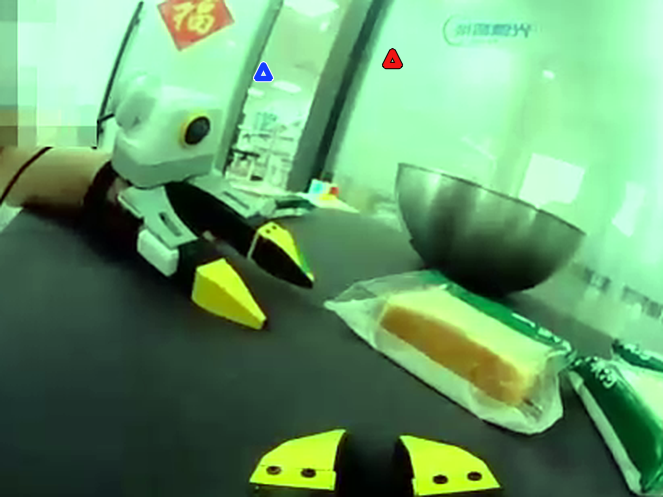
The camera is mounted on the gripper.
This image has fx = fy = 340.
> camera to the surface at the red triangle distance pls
around 83.0 cm
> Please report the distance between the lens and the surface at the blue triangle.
around 161.1 cm
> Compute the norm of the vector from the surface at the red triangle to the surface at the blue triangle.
around 102.7 cm
